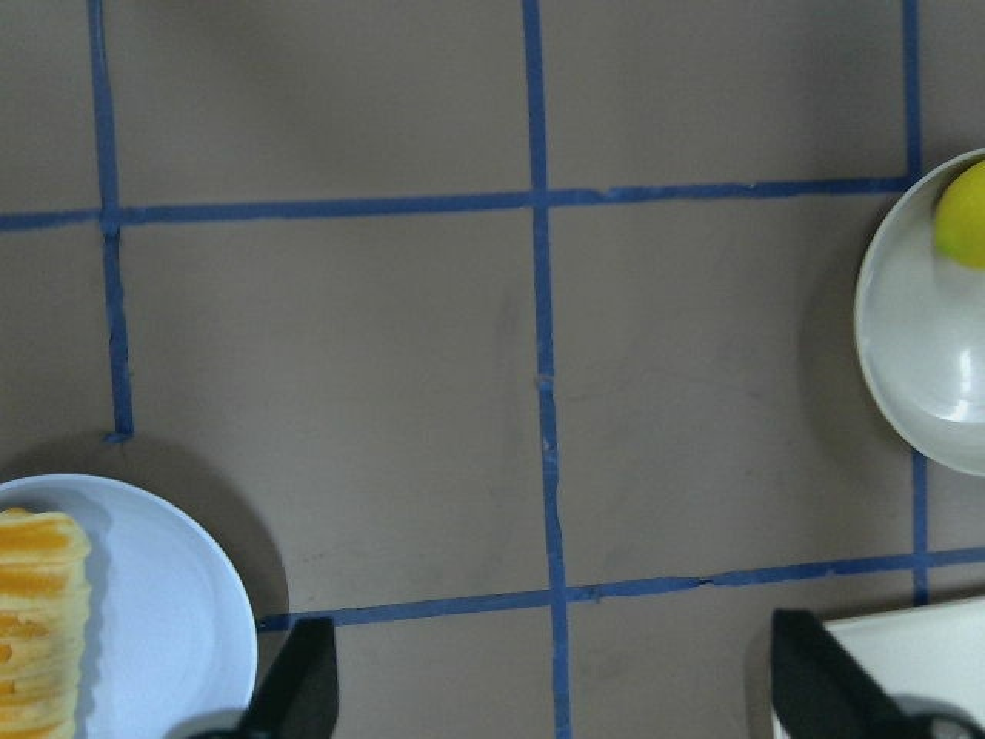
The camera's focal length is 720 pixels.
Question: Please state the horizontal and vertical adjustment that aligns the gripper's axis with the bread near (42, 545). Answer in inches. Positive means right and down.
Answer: (-9.9, 2.3)

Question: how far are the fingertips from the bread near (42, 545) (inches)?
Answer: 13.1

